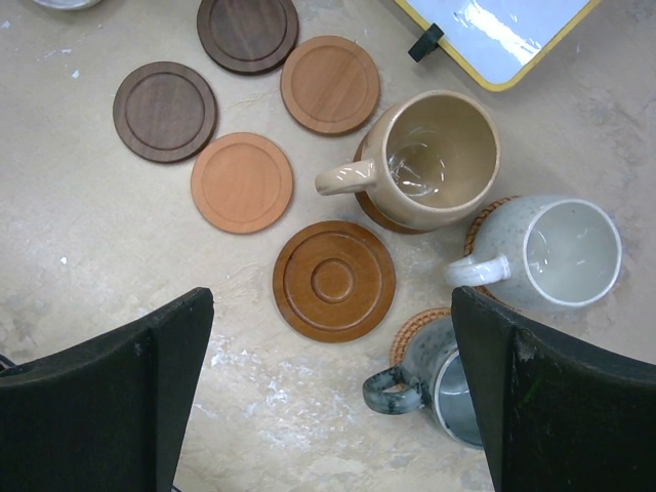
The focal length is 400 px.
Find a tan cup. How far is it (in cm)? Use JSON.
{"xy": [426, 169], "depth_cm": 36.2}
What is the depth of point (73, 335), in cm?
35.3
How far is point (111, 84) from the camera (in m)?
0.354
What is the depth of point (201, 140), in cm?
35.3
